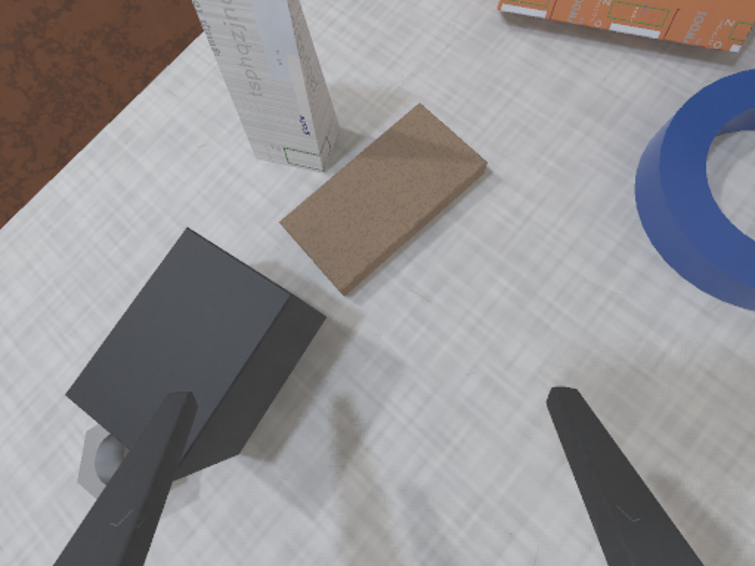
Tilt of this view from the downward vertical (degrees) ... 14
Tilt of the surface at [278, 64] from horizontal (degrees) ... 77
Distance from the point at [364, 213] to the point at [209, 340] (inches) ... 3.9
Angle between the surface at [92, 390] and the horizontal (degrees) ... 0
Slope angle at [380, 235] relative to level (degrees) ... 0
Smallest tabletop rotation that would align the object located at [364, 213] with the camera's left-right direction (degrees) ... 41
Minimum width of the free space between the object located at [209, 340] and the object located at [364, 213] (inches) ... 0.5
